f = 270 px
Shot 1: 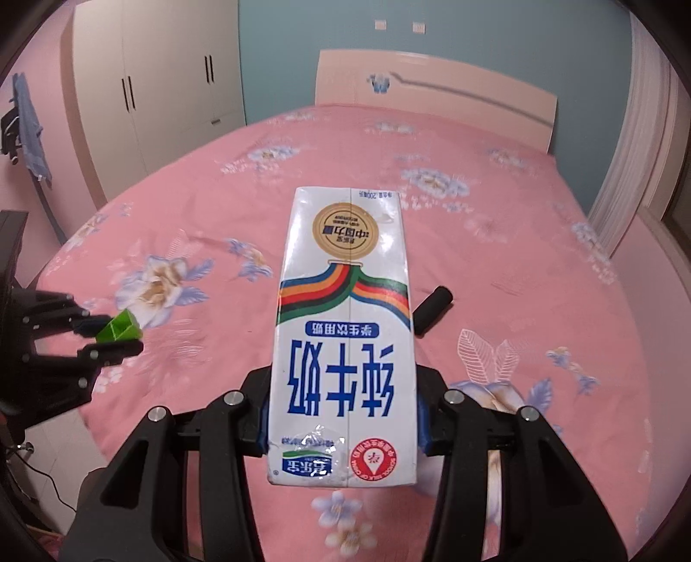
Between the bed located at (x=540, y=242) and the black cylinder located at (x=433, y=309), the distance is 43.8 cm.
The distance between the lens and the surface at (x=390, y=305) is 9.2 cm.
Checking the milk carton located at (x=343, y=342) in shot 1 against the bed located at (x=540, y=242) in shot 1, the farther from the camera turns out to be the bed.
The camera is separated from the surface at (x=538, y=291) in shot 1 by 42.5 cm.
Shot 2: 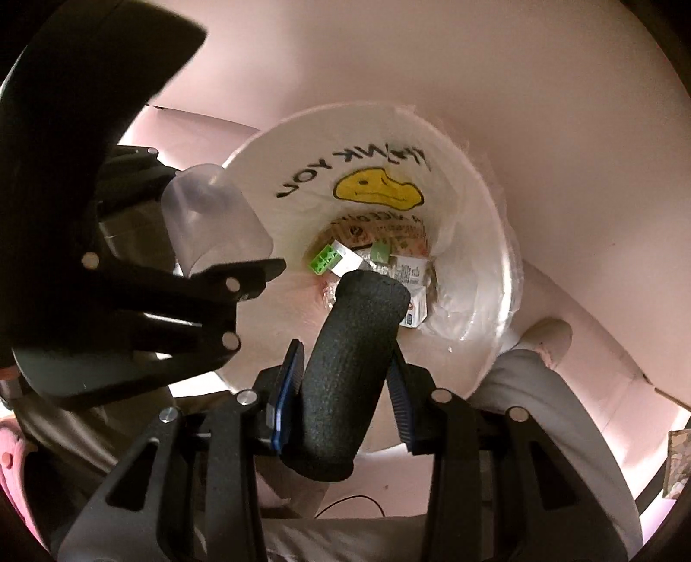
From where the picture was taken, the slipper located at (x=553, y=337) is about 33.5 cm away.
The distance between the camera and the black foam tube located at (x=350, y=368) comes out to 9.0 cm.
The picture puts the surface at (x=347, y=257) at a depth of 40.9 cm.
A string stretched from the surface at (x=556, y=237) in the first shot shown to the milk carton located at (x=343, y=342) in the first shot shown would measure 78.9 cm.
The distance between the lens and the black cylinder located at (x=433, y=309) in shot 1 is 37.6 cm.
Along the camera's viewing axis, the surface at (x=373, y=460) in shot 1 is 6.7 cm out.
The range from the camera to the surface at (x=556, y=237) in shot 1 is 56.8 cm.
